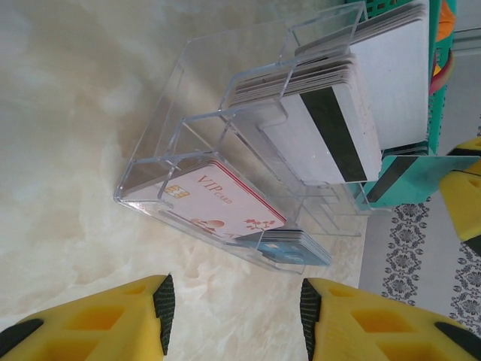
Does the end effector need a leftward or rightward shift to align with the credit cards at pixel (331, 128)?
right

How far left or right should I steer the arm to line up with the pale VIP card?
left 0.6 centimetres

how far up or down should you move the gripper, in its own frame, to line up on the credit cards?
up 3.6 centimetres

How much more must the gripper move forward for its fingers to be level with the credit cards?
6.2 centimetres

What is the distance between the camera and the pale VIP card?
15.4 centimetres

